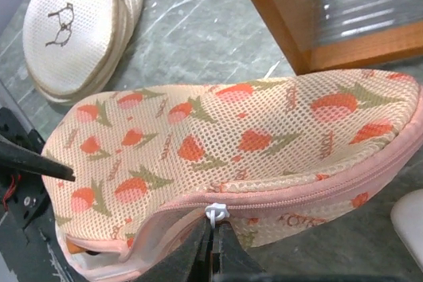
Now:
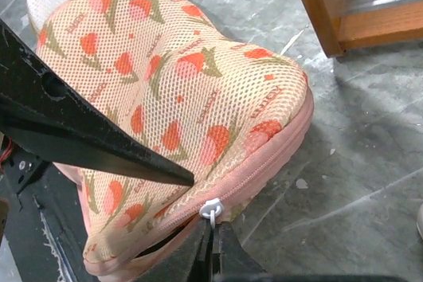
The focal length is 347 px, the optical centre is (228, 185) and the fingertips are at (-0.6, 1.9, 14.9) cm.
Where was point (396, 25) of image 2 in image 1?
[358, 54]
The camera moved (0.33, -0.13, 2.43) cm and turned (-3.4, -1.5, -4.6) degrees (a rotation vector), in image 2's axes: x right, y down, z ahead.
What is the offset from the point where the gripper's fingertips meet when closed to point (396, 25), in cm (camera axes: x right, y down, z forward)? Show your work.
Same point in image 1: (358, 54)
Lens distortion: small
Corrected for the turn = (358, 54) rotated by (3.4, 1.5, 4.6) degrees = (383, 40)
Parallax in y = 40 - 25 = 15 px
Pixels from centre = 40 - 185 = -145 px
Depth = (focal length · move down - pixels from centre · move ahead) / parallax = (347 · (-0.13) - (-145) · 2.43) / 15 = (-45.11 - (-352.35)) / 15 = 307.24 / 15 = 20.5 cm
Right of the camera ≈ 10.0 cm
Down from the camera ≈ -9.6 cm
From the fingertips = (right, down, depth) - fingertips = (10.0, -9.6, 20.5) - (-0.6, 1.9, 14.9) = (10.6, -11.5, 5.6) cm
Is that point where the fingertips would close? no
